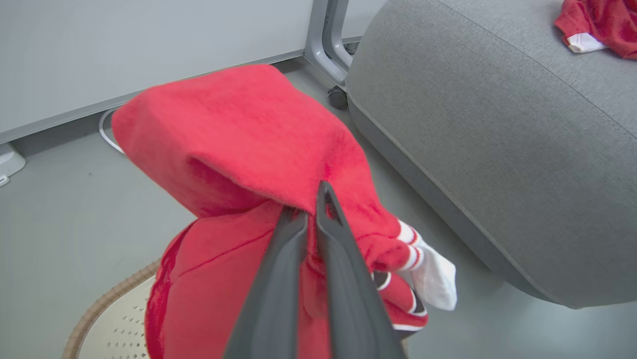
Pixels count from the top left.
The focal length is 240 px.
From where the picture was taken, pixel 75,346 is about 20 cm away.
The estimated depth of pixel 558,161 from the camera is 28 cm.
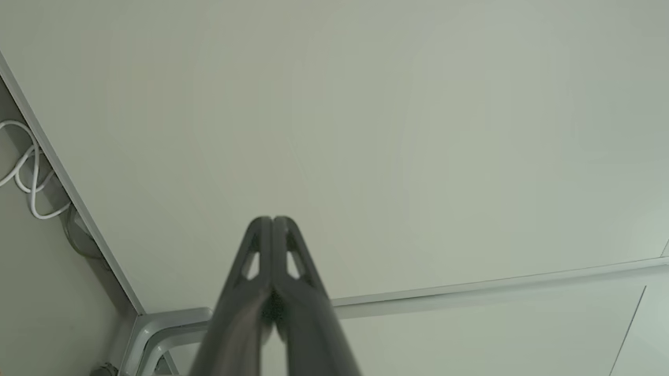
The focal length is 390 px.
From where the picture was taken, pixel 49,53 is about 54 cm away.
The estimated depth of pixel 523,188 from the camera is 78 cm.
